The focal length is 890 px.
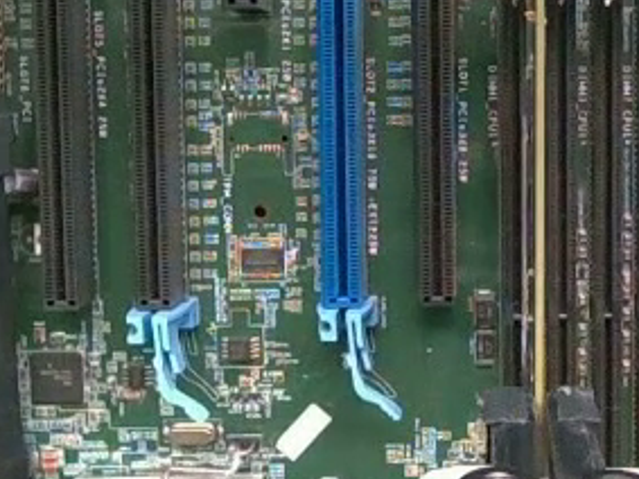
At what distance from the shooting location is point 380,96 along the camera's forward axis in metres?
0.200

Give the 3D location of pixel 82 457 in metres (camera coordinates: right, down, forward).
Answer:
(-0.053, 0.049, 0.222)

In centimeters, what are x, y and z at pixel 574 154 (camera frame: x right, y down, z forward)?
(5.7, -1.9, 19.3)

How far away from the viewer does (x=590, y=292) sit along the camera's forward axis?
0.198 meters

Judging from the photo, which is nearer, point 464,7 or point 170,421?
point 464,7

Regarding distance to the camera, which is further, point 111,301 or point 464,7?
point 111,301

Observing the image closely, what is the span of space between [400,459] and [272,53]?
9.8 cm

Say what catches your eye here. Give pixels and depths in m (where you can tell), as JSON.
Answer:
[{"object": "ram", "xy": [538, 179]}, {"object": "motherboard", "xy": [256, 64], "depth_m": 0.203}]

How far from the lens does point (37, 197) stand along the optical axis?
21.2cm

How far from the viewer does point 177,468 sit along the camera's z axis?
0.720 ft

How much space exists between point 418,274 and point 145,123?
0.069 meters

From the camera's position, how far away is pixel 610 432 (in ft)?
0.660

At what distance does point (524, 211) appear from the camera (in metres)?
0.196

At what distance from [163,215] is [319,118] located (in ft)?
0.133

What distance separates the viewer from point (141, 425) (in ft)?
0.720

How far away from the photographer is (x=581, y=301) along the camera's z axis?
19.8cm

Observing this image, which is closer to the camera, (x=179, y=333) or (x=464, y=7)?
(x=464, y=7)

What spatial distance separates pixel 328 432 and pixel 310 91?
79mm
